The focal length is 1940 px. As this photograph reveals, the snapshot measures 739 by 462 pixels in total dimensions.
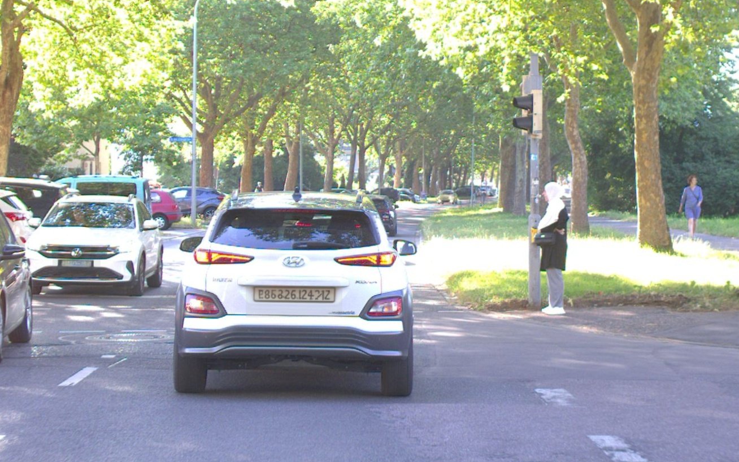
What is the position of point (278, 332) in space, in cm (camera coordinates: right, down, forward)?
(-65, 71, 1367)

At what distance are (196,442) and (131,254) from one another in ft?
53.6

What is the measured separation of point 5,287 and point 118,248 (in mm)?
11211

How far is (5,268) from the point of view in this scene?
17042mm

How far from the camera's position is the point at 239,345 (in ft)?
44.8

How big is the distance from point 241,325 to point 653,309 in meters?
12.4

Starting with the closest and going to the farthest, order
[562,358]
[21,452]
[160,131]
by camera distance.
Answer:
[21,452] → [562,358] → [160,131]

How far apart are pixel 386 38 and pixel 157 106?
9681 mm

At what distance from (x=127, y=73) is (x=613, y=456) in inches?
1587

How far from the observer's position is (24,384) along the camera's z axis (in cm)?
1557

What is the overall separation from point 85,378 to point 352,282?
321 cm

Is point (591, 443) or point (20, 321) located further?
point (20, 321)

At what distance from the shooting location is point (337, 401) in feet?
47.8

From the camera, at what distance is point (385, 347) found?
539 inches

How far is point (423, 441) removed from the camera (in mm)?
12304

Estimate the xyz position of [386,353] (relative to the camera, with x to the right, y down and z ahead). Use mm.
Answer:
(117, 861, 13707)

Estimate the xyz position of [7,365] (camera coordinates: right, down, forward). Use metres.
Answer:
(-3.20, 1.18, 17.08)

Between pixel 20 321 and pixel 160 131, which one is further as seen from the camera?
pixel 160 131

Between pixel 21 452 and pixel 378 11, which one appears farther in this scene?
pixel 378 11

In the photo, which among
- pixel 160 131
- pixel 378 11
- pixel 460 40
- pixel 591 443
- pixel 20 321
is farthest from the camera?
pixel 160 131

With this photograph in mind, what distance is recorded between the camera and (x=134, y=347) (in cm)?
1934

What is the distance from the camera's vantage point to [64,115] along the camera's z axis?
5046 cm

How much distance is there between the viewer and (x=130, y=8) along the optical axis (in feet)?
160
